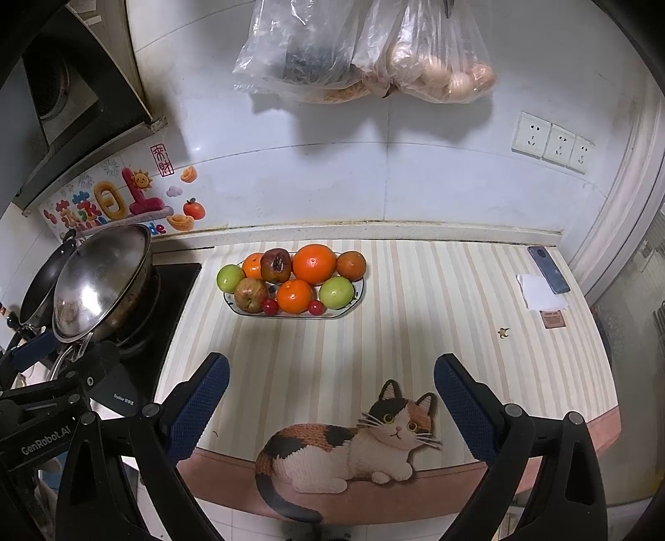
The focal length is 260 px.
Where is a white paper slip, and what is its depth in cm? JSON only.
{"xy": [536, 291], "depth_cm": 44.7}
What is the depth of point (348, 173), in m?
0.469
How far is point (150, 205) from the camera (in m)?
0.518
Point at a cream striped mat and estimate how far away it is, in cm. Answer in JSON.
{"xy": [416, 333], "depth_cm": 42.8}
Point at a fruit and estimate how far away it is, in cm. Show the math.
Position in the image: (293, 279)
Edge pixels: (285, 312), (303, 280)
Size in pixels = sqrt((303 - 285)^2 + (312 - 280)^2) = 37 px
Real size: about 6.2 cm
Depth = focal length * real size / size in pixels = 260 * 6.2 / 37 = 43.6 cm
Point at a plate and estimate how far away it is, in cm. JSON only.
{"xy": [358, 298], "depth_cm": 45.0}
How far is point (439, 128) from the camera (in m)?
0.373
